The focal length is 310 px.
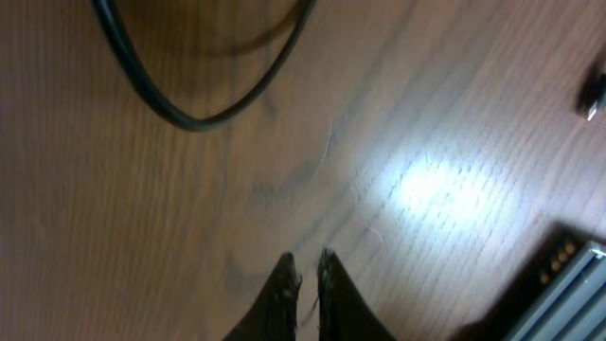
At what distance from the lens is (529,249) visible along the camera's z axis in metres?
0.213

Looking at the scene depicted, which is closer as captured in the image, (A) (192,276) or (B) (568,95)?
(B) (568,95)

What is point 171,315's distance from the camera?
0.238 metres

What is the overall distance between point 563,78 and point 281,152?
17.1 centimetres

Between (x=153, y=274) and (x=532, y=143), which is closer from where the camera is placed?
(x=532, y=143)

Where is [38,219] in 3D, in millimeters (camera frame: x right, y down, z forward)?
(-183, 35, 212)

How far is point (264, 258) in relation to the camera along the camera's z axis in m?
0.219

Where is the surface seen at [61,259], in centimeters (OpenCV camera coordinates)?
(-17.5, 6.6, 22.3)

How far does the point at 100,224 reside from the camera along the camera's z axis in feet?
0.698

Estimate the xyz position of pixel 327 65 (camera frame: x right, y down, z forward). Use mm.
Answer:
(16, -60, 177)

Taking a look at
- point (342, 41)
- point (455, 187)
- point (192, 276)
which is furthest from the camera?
point (192, 276)

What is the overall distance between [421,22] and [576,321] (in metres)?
0.230

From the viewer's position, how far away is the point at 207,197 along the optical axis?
0.672ft

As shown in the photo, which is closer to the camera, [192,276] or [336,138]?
[336,138]

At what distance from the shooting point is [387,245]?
214 millimetres

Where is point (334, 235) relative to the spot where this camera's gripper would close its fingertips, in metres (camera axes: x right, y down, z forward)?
(0.024, 0.011, 0.118)

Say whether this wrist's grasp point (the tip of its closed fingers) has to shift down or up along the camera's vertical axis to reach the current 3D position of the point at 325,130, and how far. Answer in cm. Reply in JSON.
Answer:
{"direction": "up", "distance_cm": 5.9}

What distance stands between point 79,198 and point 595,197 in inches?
13.54

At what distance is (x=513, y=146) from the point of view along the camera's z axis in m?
0.190

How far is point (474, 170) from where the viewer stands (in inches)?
7.70

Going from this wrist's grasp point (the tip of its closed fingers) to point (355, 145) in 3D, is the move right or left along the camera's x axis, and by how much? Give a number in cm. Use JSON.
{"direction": "right", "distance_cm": 3.5}

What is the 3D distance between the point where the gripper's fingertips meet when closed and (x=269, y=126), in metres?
0.114

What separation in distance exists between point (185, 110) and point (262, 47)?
0.197 ft

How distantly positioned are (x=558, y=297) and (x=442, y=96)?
0.533 feet

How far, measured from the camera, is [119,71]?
179mm

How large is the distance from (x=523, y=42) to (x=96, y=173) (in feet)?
0.892

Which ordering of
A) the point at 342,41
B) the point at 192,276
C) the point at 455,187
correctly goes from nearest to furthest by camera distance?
the point at 342,41 → the point at 455,187 → the point at 192,276
